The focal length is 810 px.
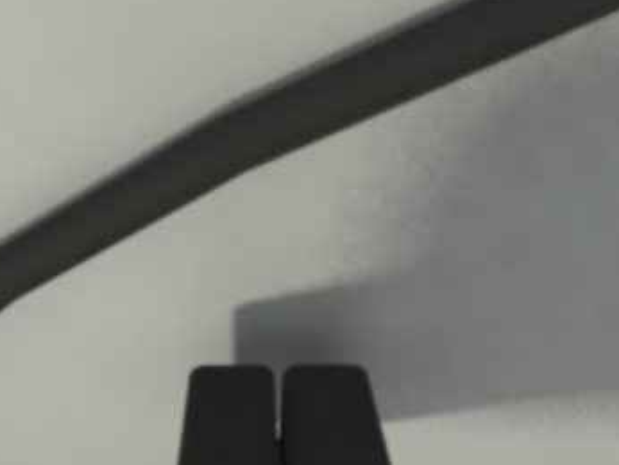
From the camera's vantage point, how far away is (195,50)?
7.6 cm

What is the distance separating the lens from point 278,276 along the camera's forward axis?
97mm

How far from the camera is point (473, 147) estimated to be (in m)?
0.09

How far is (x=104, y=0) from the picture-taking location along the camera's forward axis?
0.237 feet

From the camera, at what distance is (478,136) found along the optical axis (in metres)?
0.09

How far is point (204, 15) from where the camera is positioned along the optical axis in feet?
0.24

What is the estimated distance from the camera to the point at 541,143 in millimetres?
86

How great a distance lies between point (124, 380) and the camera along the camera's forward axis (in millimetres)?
108

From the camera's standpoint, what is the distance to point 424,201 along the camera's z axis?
0.09m
